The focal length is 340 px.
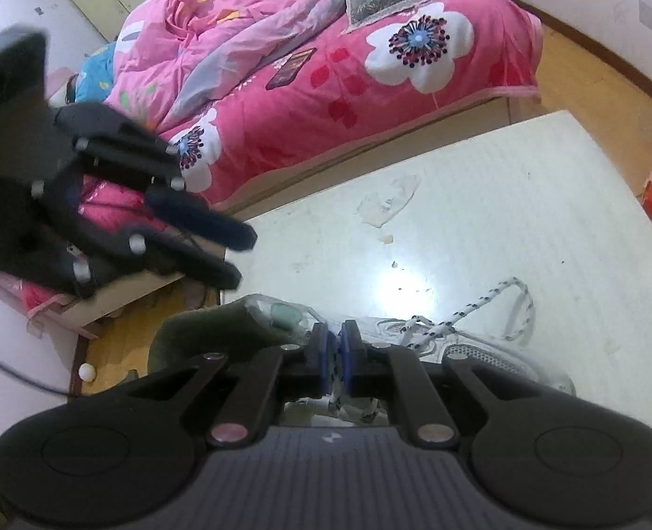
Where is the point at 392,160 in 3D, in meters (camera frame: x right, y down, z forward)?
(0.173, -0.271, 0.883)

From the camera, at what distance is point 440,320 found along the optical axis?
9.40 inches

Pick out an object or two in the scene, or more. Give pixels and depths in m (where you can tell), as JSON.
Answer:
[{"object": "pale table", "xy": [514, 193], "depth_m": 0.259}, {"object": "pink flowered bed", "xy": [326, 76], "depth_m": 0.674}, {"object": "white sneaker", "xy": [490, 352]}]

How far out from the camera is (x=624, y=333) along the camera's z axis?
6.58 inches

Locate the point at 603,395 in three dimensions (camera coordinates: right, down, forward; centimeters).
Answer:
(17.3, 8.4, 15.8)

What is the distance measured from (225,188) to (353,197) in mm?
575

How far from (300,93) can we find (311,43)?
0.24 meters

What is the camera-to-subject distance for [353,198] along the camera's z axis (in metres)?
0.34

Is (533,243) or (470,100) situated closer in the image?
(533,243)

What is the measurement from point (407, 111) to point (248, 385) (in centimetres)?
75.1

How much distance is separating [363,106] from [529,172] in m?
0.51

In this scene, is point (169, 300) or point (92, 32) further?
point (92, 32)

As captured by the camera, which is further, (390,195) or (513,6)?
(513,6)

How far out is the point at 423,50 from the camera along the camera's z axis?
610 millimetres

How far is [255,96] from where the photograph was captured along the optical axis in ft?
2.42

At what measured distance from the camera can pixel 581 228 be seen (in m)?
0.22

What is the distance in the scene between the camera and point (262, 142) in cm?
74.5

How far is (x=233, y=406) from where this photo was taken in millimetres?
70
